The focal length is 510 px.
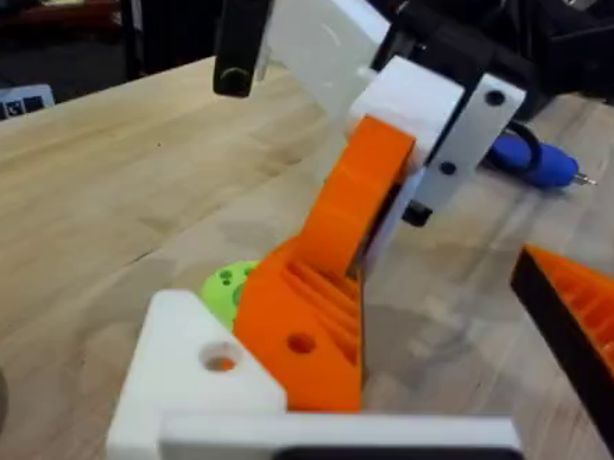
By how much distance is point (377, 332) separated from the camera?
390 millimetres

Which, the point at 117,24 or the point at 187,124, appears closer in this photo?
the point at 187,124

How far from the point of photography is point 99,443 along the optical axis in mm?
294

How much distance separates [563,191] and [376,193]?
1.704ft

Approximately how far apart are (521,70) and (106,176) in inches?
16.99

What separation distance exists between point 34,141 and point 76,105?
0.105 meters

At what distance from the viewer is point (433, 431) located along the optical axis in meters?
0.085

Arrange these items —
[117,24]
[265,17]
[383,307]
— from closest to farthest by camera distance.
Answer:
[265,17]
[383,307]
[117,24]

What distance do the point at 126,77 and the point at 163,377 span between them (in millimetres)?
3081

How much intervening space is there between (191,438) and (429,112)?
0.145 meters

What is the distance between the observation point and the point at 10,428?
0.294 meters

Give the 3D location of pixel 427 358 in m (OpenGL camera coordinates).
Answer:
(0.088, -0.094, -0.374)

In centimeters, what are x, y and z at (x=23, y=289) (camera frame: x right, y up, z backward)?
(-22.1, -4.6, -38.5)

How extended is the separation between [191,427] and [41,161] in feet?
1.755

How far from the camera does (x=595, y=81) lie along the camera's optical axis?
0.964 ft

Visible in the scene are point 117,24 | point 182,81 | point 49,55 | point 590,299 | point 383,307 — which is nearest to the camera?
point 590,299

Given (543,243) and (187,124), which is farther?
(187,124)

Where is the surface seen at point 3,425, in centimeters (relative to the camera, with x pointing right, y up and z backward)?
(-18.2, -11.8, -29.5)

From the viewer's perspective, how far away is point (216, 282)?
38.5cm

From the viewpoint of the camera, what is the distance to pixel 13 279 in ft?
1.288

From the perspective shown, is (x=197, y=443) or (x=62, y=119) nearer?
(x=197, y=443)

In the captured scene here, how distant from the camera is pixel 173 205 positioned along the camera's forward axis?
0.496 metres

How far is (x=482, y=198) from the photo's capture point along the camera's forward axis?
0.567m
